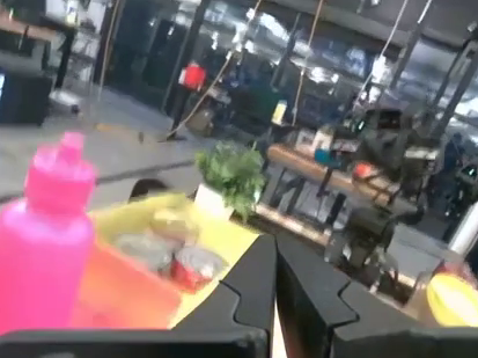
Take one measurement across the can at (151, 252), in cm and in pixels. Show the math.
True size ≈ 7.9 cm
Endpoints: (117, 240), (171, 260)
Apparent size = √((171 − 117)² + (260 − 240)²) = 58 px
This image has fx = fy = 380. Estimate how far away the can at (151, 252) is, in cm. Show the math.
Distance from the camera = focal length × true size / apparent size = 380 × 7.9 / 58 = 51.8 cm
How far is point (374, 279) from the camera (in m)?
0.760
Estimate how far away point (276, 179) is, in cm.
224.8
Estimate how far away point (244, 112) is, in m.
5.025
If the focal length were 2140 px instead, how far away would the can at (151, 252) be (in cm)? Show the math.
Distance from the camera = focal length × true size / apparent size = 2140 × 7.9 / 58 = 291.5 cm
